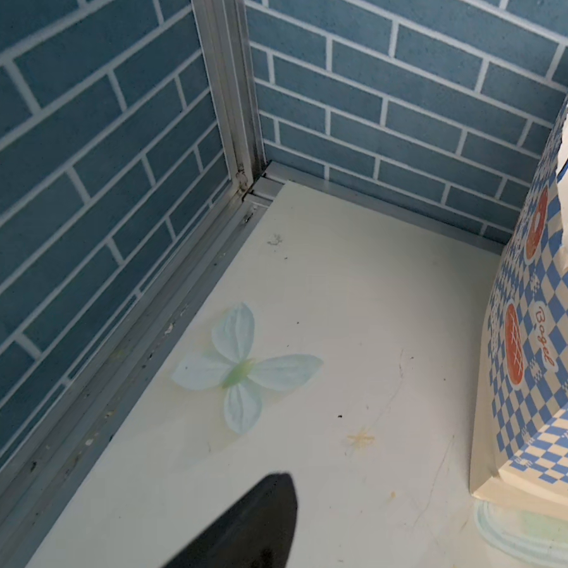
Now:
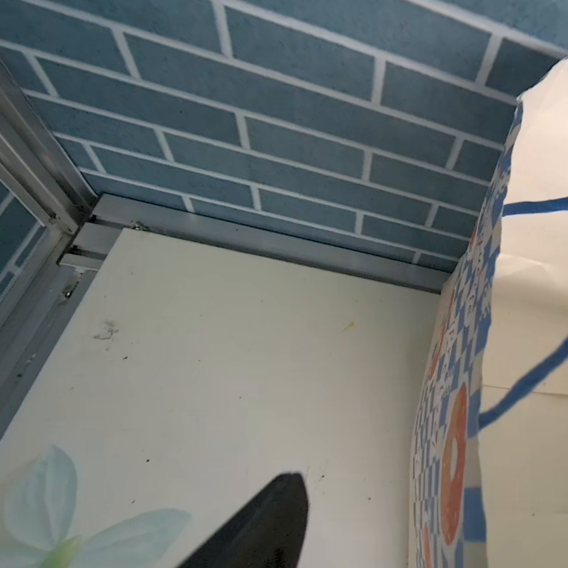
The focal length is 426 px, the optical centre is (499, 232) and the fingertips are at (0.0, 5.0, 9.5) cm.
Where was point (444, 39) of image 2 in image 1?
[529, 47]
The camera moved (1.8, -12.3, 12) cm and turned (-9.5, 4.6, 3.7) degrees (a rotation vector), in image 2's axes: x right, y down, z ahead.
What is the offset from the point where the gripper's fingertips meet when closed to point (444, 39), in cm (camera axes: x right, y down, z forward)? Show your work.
Same point in image 1: (529, 47)
Lens distortion: small, but non-square pixels can throw off triangulation
Depth by eye ≈ 25.4 cm
Right of the camera ≈ -3.2 cm
Down from the camera ≈ -10.8 cm
Offset = (right, down, depth) - fingertips = (-3.2, -10.8, 25.4) - (0.0, 5.0, 9.5) = (-3.2, -15.8, 15.9) cm
Between the fingers? no
